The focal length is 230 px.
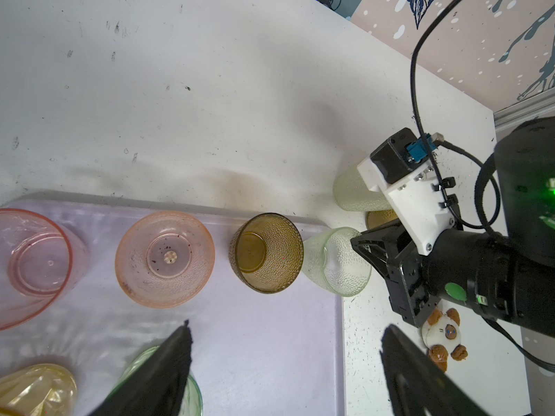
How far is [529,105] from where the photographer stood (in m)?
0.61

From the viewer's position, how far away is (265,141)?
343mm

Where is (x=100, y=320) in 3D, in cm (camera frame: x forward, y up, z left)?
(23.7, -10.2, 17.2)

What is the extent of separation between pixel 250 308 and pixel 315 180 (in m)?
0.20

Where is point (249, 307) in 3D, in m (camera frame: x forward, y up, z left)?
(0.295, -0.115, 0.035)

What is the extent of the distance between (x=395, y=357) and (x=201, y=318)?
23.8 centimetres

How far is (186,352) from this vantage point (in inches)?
3.65

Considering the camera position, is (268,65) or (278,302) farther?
(268,65)

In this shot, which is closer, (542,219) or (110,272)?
(542,219)

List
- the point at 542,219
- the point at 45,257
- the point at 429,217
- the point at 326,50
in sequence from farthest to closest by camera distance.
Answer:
the point at 326,50 → the point at 45,257 → the point at 429,217 → the point at 542,219

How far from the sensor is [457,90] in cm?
58.5

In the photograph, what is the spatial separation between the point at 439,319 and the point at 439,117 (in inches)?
16.35

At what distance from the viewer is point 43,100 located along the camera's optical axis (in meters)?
0.25

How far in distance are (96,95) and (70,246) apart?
179 mm

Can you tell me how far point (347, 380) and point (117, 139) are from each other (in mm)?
417

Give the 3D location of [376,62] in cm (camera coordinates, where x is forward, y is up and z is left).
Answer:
(47.2, 28.2, -20.7)

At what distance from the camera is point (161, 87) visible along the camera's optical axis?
0.30m

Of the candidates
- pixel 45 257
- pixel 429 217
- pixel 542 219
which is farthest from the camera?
pixel 45 257

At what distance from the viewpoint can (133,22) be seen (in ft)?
0.97

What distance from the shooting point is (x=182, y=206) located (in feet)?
0.93

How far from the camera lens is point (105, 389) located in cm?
23.2

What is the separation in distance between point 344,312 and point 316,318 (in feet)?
0.17

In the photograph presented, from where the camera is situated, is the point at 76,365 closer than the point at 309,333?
Yes
